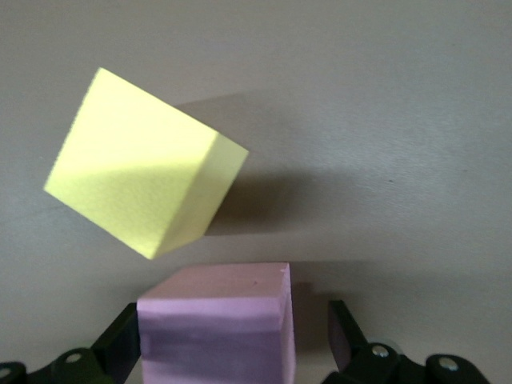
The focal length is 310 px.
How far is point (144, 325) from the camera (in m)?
0.131
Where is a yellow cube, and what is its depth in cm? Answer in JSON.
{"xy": [148, 172], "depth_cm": 13.0}
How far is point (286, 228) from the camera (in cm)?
17.9
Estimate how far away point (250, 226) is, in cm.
18.3
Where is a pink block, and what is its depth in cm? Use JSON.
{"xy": [216, 323], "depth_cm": 12.4}
